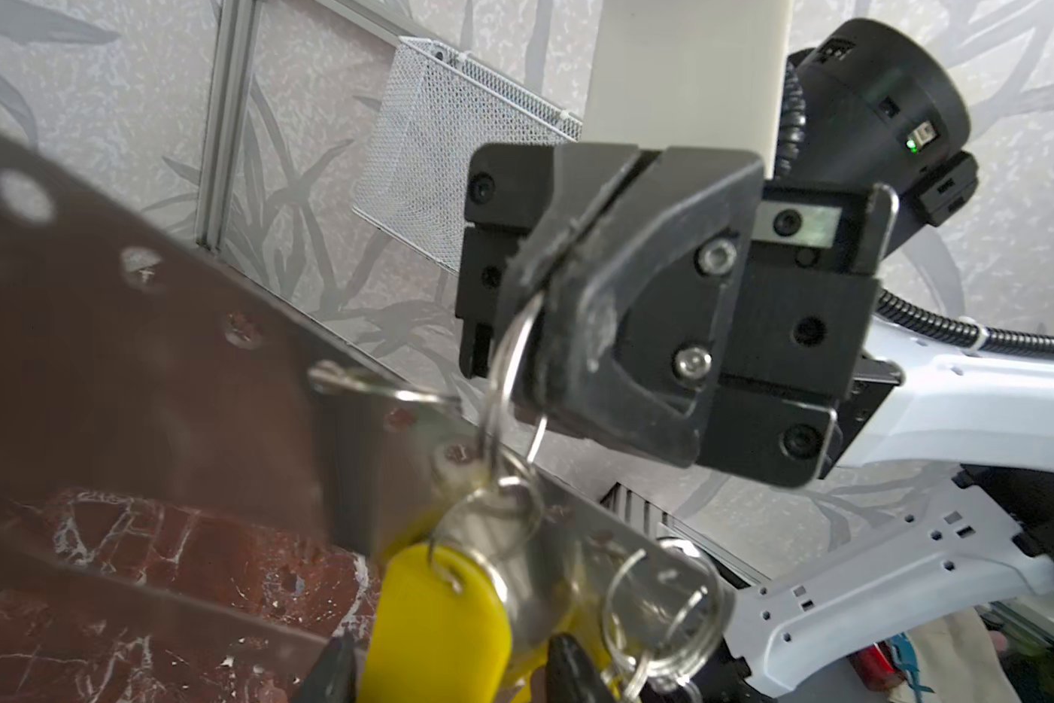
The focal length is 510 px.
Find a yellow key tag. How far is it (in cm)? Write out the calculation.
Position in the image: (437, 655)
Edge pixels: (365, 665), (495, 693)
Size in pixels = sqrt((495 - 365)**2 + (693 - 665)**2) = 133 px
Physical size ~ 2.4 cm
Distance = focal length * physical size / size in pixels = 510 * 2.4 / 133 = 9.2 cm
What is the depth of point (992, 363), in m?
0.243
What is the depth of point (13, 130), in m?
0.496
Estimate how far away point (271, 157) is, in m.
0.727
